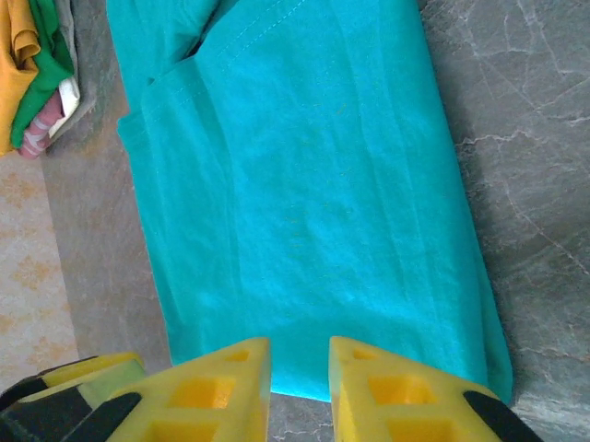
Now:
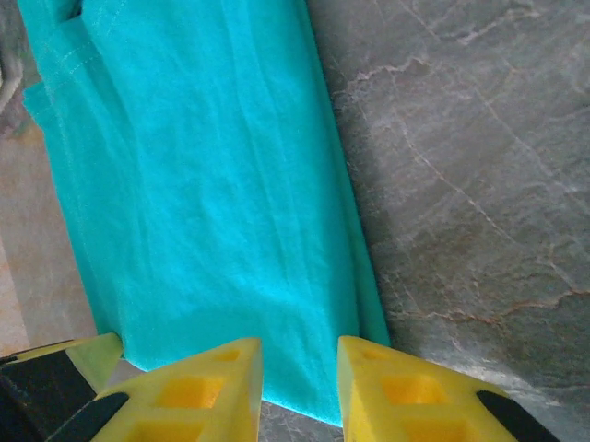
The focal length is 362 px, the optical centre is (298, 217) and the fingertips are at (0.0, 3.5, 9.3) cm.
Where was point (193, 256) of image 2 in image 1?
[294, 273]
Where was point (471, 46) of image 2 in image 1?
[577, 128]
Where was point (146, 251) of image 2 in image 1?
[236, 268]
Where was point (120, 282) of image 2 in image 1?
[203, 296]
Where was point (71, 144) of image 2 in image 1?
[165, 167]
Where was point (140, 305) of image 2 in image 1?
[226, 317]
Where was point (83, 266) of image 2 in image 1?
[160, 280]
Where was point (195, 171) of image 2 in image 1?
[303, 195]
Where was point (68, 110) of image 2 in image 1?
[167, 138]
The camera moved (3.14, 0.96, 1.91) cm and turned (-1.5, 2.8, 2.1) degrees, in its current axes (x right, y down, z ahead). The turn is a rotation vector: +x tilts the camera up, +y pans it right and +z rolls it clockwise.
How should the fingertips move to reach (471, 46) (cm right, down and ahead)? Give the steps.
In image 1: (577, 128)
Lens distortion: small
Without the rotation = (577, 128) rotated by (1.5, -2.8, -2.1) degrees = (548, 112)
Disparity in x = 548 - 471 = 77 px
Pixels from centre = 548 - 298 = 250 px
Depth = (focal length * move right - pixels from centre * move ahead) / disparity = (362 * 3.14 - 250 * 1.91) / 77 = (1136.68 - 477.5) / 77 = 659.18 / 77 = 8.6 cm
Right of the camera = (x - centre x) * depth / focal length = (471 - 298) * 8.6 / 362 = 4.1 cm
Down from the camera = (y - centre y) * depth / focal length = (46 - 217) * 8.6 / 362 = -4.1 cm
From the fingertips = (right, down, depth) - fingertips = (4.1, -4.1, 8.6) - (0.0, 3.5, 9.3) = (4.1, -7.6, -0.7) cm
Between the fingers? no
